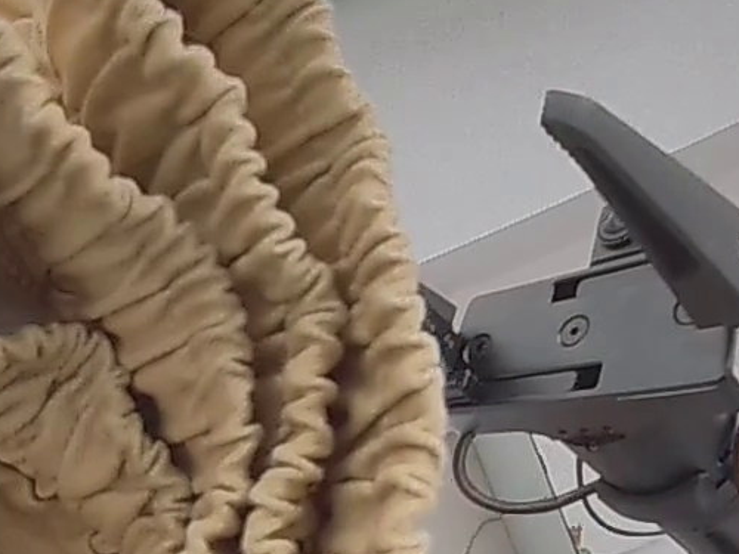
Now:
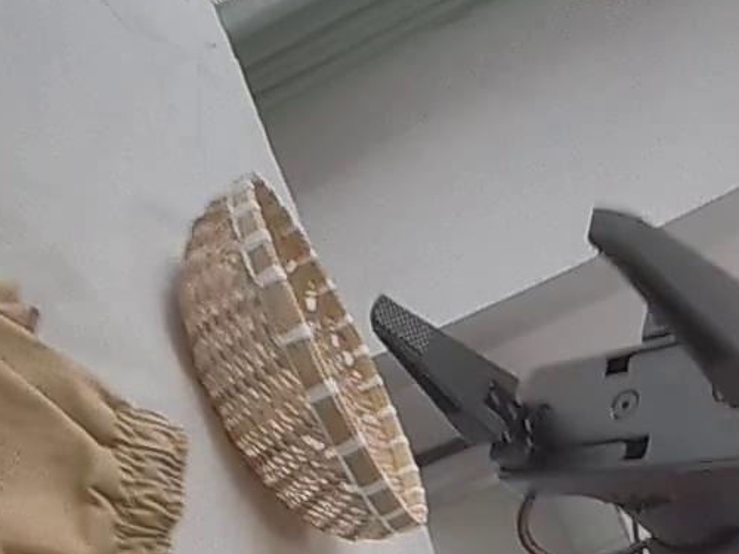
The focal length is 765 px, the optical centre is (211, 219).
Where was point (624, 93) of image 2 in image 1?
[561, 58]
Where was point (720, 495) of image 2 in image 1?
[677, 432]
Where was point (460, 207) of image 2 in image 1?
[393, 166]
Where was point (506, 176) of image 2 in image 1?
[440, 136]
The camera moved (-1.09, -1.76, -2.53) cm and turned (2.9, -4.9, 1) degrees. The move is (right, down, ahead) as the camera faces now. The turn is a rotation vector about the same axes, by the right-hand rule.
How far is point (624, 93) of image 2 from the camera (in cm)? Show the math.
Match in image 1: (561, 58)
Lens distortion: too large to triangulate
Depth by eye: about 183.0 cm
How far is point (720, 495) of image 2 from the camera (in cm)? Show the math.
Match in image 1: (677, 432)
Lens distortion: too large to triangulate
Depth by eye: about 20.9 cm
